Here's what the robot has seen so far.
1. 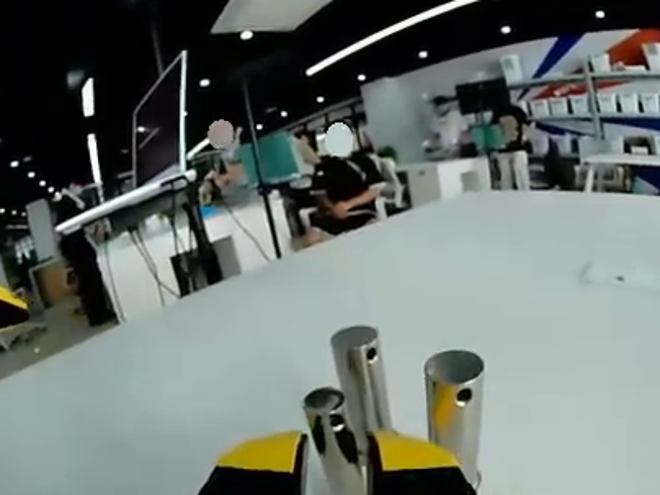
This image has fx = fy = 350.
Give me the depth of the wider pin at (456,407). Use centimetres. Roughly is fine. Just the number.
9
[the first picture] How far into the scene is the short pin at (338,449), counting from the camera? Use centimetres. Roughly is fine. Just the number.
10
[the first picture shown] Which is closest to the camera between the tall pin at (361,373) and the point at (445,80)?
tall pin at (361,373)
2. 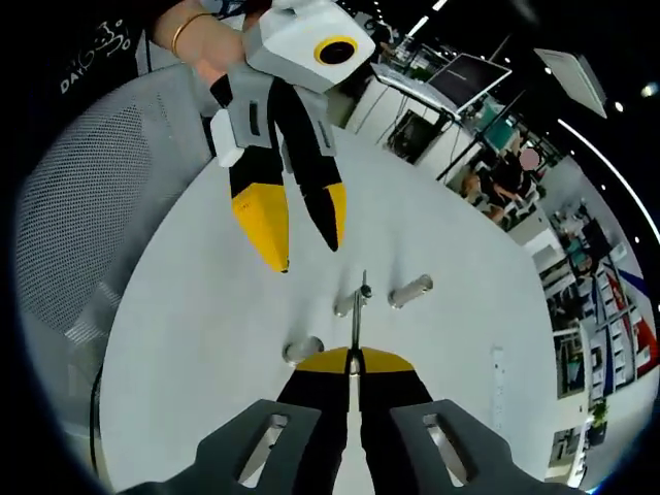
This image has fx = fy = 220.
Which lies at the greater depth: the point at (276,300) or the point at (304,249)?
point at (304,249)
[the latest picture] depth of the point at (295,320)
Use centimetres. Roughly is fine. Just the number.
22
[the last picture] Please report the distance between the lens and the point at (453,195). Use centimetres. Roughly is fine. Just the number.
56
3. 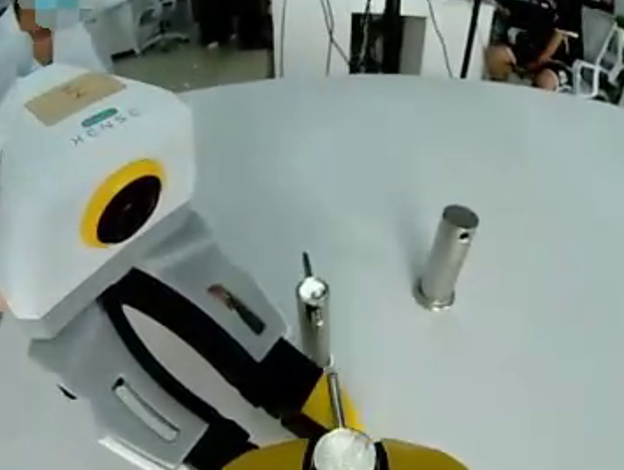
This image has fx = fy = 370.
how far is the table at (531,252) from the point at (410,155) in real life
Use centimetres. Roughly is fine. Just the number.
15
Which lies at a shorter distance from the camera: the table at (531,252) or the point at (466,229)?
point at (466,229)
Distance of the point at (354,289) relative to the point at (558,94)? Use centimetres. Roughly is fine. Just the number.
59
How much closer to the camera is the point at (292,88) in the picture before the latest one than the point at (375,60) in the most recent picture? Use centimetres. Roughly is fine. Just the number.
212
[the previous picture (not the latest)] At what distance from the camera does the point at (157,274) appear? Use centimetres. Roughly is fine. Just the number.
17
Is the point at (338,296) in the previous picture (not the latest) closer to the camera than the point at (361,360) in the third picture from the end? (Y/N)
N.
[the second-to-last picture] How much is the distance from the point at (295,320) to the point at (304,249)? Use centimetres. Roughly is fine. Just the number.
9
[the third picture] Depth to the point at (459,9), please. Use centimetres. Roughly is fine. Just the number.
159
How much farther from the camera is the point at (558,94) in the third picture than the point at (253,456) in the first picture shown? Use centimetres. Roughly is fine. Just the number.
45
